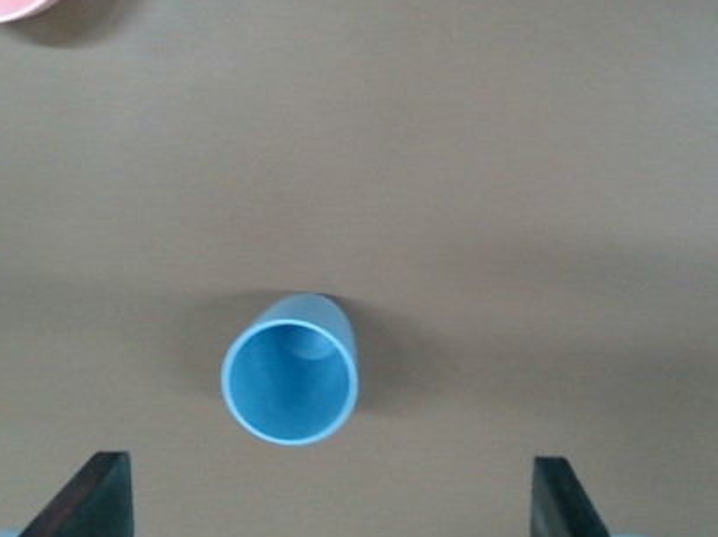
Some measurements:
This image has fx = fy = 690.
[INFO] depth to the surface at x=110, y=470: 14 cm
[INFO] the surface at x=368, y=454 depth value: 54 cm
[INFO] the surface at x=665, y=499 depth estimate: 54 cm
